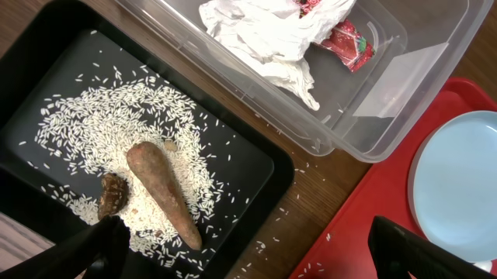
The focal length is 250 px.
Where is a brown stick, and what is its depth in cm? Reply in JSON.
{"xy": [147, 160], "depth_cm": 23.2}
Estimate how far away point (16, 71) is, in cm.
22.8
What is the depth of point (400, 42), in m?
0.293
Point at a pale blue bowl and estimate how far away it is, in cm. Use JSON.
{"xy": [453, 177], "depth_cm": 31.6}
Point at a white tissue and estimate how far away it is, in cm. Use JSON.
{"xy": [258, 27], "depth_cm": 25.2}
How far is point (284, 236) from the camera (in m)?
0.291
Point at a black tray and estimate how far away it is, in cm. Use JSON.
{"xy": [52, 54], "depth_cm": 24.4}
